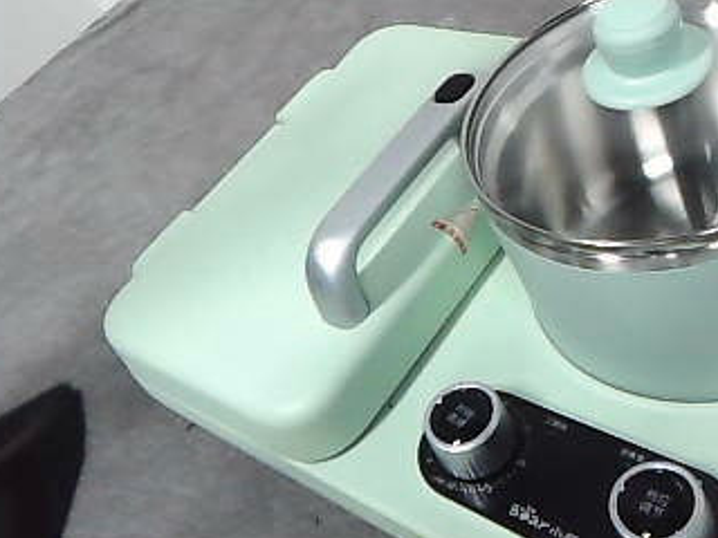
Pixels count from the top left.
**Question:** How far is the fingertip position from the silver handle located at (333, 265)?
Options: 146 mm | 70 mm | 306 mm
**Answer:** 306 mm

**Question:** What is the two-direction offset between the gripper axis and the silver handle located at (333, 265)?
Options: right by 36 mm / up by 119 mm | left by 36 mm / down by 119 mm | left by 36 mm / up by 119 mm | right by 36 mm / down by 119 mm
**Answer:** left by 36 mm / down by 119 mm

